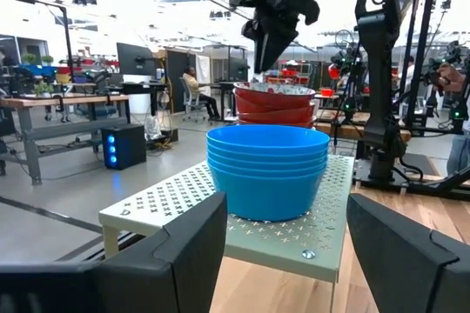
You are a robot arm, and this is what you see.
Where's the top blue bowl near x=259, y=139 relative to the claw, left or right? I'm going with left.
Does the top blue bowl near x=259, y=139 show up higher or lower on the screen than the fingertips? In the picture, the top blue bowl near x=259, y=139 appears higher than the fingertips.
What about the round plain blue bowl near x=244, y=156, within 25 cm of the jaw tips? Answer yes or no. yes
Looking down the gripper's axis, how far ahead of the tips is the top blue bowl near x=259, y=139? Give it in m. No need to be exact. About 0.21 m along the axis.
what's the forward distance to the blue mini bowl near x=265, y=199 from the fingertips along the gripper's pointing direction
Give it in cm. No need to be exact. Around 12 cm to go.
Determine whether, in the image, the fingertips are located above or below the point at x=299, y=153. The fingertips appear below the point at x=299, y=153 in the image.
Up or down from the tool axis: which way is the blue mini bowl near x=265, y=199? Move the gripper down.
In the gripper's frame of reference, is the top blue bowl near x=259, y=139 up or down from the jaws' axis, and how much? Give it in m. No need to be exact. Move 0.03 m down.
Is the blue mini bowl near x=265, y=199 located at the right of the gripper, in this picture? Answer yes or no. no
